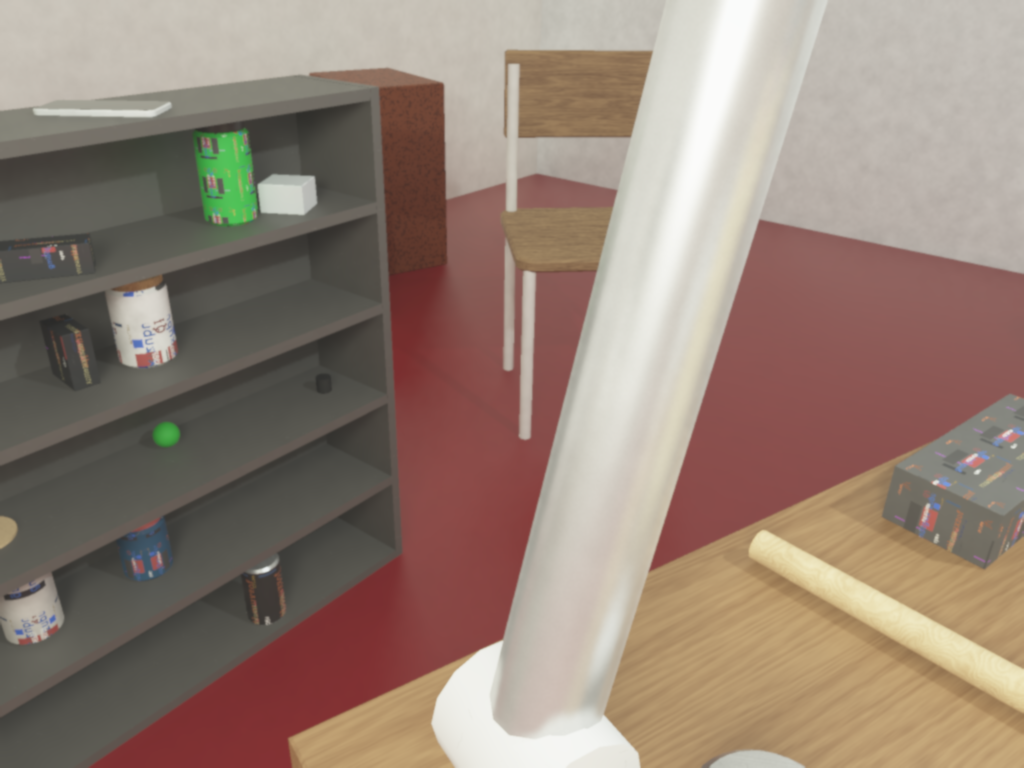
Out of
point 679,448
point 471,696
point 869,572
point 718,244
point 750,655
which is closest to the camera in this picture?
point 718,244

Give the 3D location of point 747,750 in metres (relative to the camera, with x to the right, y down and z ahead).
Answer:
(0.102, 0.159, 0.372)

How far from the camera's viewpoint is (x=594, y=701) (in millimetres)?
360

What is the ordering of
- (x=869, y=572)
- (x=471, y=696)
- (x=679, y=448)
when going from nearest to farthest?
(x=679, y=448)
(x=471, y=696)
(x=869, y=572)

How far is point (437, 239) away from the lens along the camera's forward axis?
315.0 cm

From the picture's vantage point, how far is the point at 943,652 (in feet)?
1.856

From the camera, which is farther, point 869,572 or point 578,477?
point 869,572

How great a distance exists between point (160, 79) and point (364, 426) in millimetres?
1803

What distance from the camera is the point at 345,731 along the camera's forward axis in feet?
1.718

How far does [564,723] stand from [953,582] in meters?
0.435

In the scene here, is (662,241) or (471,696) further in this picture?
(471,696)

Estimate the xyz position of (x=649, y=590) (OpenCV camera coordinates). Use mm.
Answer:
(103, 155, 643)

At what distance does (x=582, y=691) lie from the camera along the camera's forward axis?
35.4 cm

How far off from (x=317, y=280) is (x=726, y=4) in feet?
4.379

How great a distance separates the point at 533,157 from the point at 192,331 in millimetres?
3362

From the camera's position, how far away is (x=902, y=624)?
1.919 feet

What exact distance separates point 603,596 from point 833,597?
0.350 meters

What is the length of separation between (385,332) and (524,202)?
2.657m

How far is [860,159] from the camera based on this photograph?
346.8 cm

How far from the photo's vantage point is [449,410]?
2220 mm

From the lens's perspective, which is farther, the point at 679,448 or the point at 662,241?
the point at 679,448

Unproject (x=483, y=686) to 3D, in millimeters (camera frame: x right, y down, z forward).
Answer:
(-13, 137, 389)

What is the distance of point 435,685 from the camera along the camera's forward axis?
557 mm
